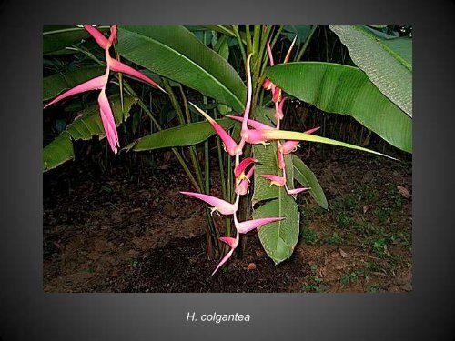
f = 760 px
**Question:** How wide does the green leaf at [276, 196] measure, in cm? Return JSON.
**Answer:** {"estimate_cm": 14.1}

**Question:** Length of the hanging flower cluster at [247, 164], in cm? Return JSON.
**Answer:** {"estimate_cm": 80.5}

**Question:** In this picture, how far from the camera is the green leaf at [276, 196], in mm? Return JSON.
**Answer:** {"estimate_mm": 2683}

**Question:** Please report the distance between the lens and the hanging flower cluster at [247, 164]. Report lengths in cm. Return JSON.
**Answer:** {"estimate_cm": 262.1}

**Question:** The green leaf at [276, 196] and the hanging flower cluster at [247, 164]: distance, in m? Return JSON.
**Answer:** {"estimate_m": 0.167}

